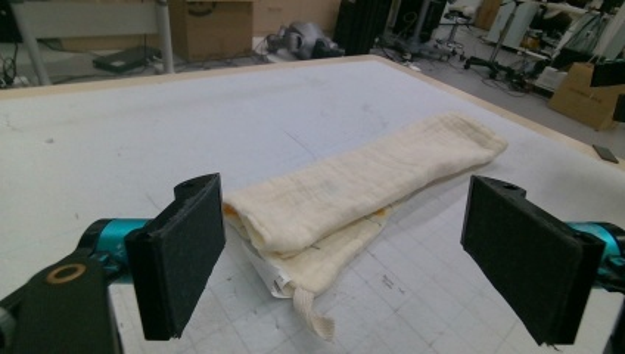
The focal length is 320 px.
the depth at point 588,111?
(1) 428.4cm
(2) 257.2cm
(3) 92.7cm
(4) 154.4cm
(2) 257.2cm
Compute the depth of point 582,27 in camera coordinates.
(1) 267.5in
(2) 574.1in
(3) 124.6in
(3) 124.6in
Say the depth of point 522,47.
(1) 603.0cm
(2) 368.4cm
(2) 368.4cm
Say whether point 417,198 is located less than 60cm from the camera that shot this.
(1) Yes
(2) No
(1) Yes
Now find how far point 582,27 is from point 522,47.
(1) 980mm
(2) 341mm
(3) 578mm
(3) 578mm
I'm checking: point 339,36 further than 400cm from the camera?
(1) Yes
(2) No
(2) No
